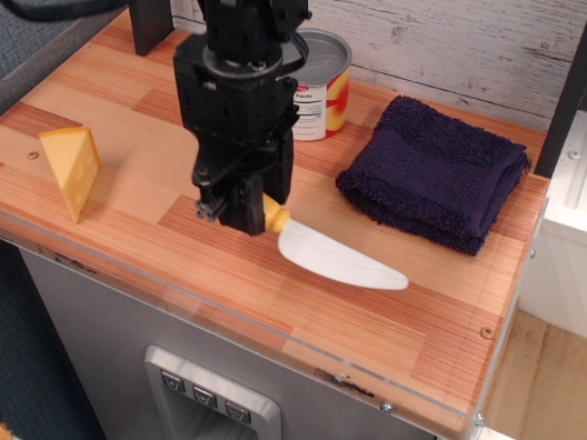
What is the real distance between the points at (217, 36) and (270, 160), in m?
0.10
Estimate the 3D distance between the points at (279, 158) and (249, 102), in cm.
6.4
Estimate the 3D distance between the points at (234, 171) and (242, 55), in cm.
6.5
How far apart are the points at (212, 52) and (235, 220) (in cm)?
10.7
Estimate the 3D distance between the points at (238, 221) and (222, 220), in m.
0.01
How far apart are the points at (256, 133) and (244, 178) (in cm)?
2.4
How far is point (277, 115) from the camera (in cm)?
37.1
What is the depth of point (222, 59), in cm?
33.3
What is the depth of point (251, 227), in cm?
38.5
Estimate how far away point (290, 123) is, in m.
0.39
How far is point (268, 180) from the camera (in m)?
0.41
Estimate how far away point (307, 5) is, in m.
0.34
